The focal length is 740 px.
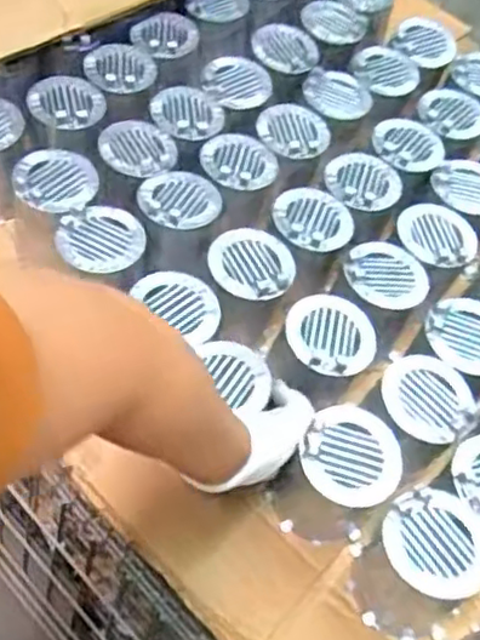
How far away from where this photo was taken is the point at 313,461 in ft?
2.05

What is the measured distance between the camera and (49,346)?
32.4 cm

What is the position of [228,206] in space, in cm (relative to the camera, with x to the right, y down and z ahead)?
(-1.3, -12.3, 79.5)

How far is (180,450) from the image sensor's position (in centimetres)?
45.3

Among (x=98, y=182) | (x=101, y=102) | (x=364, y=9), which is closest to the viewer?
(x=98, y=182)

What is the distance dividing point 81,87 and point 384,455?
522mm

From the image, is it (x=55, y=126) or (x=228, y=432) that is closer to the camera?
(x=228, y=432)

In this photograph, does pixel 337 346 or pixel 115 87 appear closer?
pixel 337 346

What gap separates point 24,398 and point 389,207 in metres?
0.65

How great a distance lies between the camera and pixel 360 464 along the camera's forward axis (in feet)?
2.08

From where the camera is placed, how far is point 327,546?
0.71m

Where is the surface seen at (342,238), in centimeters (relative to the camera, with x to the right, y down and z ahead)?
(10.7, -8.6, 77.7)

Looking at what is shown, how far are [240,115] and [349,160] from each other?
5.61 inches

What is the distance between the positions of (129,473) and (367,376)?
26.9 centimetres

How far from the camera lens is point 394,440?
0.66 metres

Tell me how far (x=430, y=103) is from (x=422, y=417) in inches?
16.72

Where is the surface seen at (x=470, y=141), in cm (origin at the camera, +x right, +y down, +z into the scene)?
(27.9, -21.7, 90.8)

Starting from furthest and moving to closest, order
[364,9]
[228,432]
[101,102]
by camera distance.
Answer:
[364,9] > [101,102] > [228,432]

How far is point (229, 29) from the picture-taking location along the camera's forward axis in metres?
0.96

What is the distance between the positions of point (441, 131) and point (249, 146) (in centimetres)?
24.3

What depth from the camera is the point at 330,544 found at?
70.9 cm

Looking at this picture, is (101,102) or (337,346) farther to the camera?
(101,102)

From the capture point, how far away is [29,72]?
2.750ft
